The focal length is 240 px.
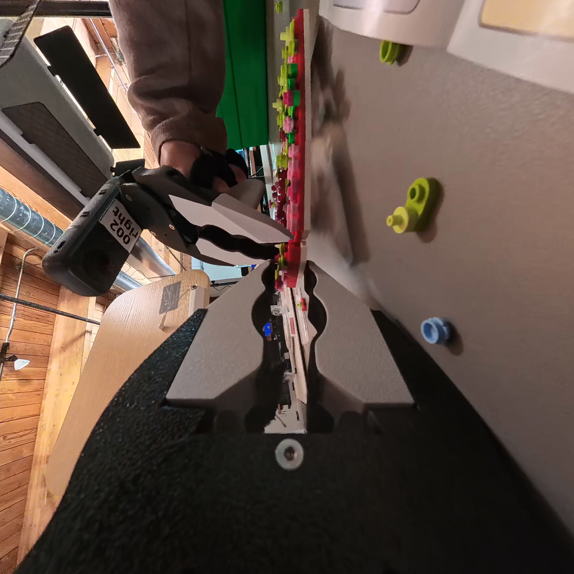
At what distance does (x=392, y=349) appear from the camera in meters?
0.08

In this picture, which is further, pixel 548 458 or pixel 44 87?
pixel 44 87

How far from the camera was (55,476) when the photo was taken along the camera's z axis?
0.33m

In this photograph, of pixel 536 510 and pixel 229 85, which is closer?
pixel 536 510

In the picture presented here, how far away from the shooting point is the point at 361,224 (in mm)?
116

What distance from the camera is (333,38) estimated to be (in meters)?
0.12

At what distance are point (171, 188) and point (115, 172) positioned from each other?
0.60 m

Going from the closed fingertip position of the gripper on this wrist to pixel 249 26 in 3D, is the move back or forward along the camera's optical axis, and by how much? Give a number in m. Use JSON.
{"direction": "forward", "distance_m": 0.166}

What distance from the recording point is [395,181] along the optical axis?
0.282ft

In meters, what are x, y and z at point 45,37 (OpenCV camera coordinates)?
(-0.427, -0.442, 0.426)

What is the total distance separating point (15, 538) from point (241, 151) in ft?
13.48

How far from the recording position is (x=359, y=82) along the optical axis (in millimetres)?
102

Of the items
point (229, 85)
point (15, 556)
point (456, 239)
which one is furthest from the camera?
point (15, 556)

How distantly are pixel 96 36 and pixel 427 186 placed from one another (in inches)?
295.43

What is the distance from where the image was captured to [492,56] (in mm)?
45

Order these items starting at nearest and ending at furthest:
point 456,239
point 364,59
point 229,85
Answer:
1. point 456,239
2. point 364,59
3. point 229,85

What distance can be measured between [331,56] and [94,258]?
210 millimetres

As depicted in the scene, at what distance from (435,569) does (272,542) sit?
0.083 feet

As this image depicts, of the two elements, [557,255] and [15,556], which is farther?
[15,556]

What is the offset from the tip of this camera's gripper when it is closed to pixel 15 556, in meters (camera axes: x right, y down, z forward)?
(-2.619, 2.614, 2.170)

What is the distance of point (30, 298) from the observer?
2772 millimetres

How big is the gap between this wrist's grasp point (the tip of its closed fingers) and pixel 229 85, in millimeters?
370

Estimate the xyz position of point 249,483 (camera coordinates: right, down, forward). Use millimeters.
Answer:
(-7, 37, 45)

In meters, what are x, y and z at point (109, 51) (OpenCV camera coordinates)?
(-3.452, -4.574, 4.685)

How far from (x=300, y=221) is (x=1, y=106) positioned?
542mm

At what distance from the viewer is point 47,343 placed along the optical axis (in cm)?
292.3

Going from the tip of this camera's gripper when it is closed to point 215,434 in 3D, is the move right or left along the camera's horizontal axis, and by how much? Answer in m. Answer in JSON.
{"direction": "left", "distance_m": 0.017}
